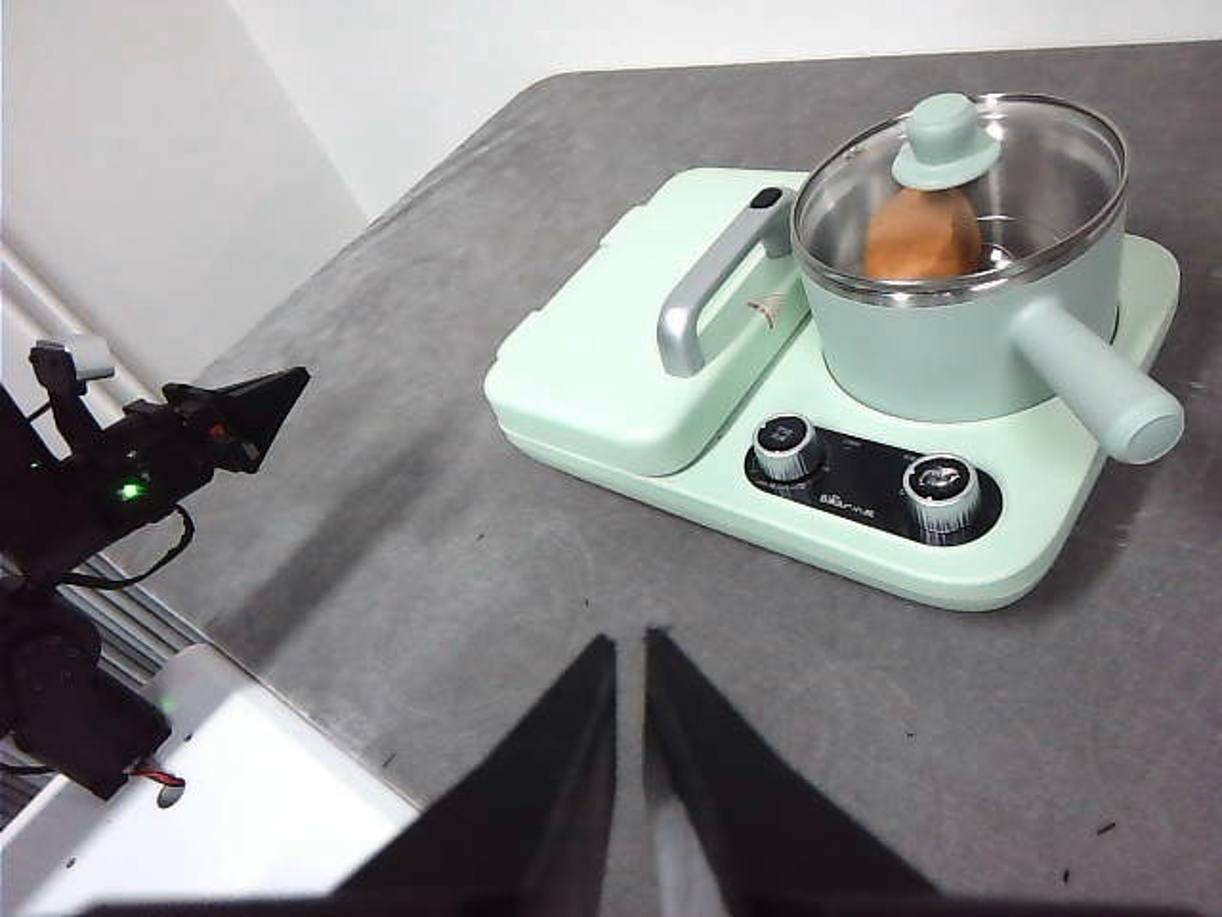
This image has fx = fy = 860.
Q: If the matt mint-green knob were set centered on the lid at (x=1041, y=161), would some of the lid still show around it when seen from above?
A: Yes.
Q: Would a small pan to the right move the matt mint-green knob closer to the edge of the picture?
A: No.
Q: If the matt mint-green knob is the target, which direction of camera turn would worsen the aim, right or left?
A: Left.
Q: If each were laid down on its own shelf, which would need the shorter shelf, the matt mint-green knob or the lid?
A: The matt mint-green knob.
